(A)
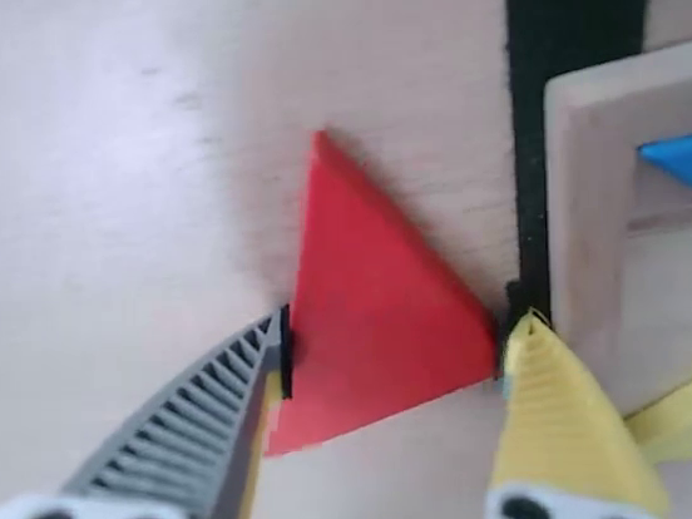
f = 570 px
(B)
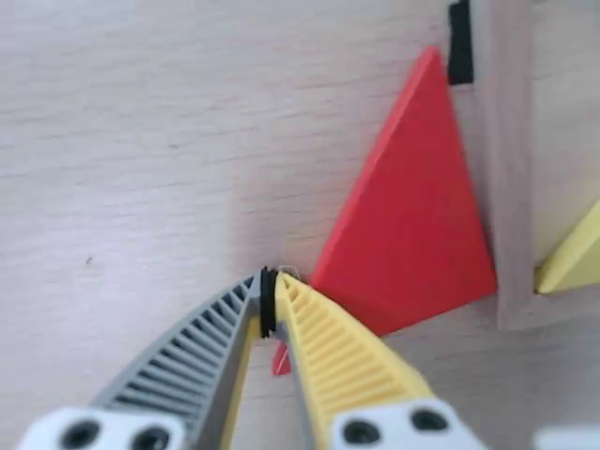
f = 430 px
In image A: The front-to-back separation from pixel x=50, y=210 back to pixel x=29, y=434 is 53 mm.
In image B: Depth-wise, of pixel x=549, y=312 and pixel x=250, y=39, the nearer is pixel x=250, y=39.
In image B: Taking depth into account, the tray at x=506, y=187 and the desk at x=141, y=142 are 101 mm apart.
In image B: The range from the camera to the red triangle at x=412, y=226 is 122 mm.
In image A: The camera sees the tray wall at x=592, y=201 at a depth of 93 mm.
